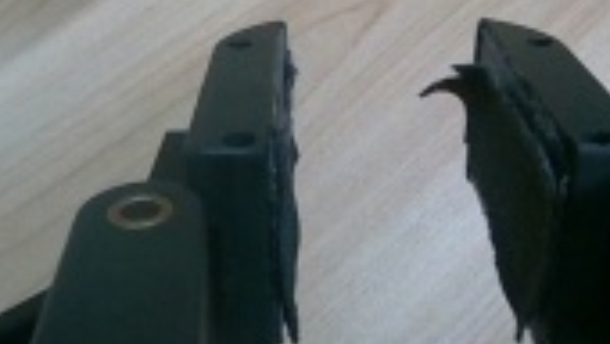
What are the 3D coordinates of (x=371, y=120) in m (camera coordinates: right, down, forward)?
(0.017, -0.013, 0.194)

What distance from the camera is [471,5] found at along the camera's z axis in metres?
0.20

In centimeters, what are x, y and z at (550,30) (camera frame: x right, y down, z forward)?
(6.7, -3.9, 20.8)

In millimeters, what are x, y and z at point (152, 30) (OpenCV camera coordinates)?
(-36, -34, 184)

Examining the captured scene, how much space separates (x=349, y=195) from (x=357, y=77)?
0.097 ft

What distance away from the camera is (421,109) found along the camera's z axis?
0.646 feet

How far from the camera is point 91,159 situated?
6.98 inches

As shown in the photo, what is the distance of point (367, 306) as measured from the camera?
0.19 metres

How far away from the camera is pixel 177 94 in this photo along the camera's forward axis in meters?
0.18

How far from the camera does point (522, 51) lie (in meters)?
0.10

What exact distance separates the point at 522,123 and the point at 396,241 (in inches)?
4.05

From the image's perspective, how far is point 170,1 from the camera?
0.18 metres

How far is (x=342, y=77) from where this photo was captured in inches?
7.60

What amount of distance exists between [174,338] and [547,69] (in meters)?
0.06

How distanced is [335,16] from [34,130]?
77 millimetres

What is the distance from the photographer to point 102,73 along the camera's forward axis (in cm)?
18.0
